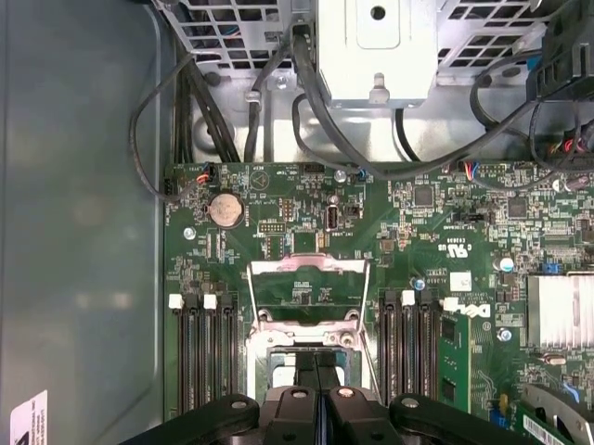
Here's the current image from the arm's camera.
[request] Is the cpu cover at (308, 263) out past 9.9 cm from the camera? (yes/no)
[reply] Yes.
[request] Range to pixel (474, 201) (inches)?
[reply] Approx. 9.0 in.
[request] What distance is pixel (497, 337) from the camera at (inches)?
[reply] Approx. 8.9 in.
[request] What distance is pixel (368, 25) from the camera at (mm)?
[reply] Approx. 149 mm.
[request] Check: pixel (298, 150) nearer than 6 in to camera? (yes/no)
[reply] No.
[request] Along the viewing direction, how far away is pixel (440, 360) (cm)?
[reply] Approx. 21.6 cm.
